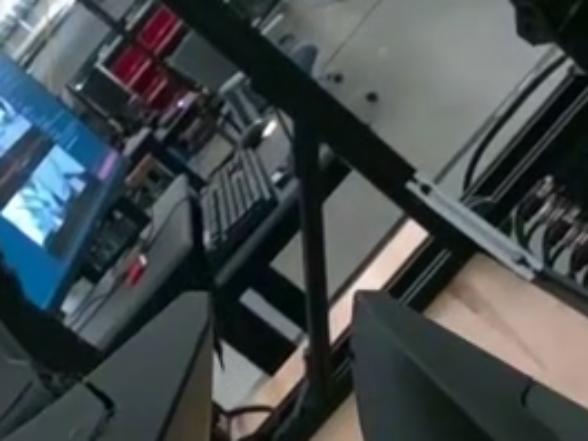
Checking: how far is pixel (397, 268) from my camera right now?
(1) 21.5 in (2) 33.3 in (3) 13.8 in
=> (2)
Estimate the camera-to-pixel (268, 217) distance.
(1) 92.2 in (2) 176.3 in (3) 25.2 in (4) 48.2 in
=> (4)
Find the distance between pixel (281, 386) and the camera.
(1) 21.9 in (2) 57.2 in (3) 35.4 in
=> (3)
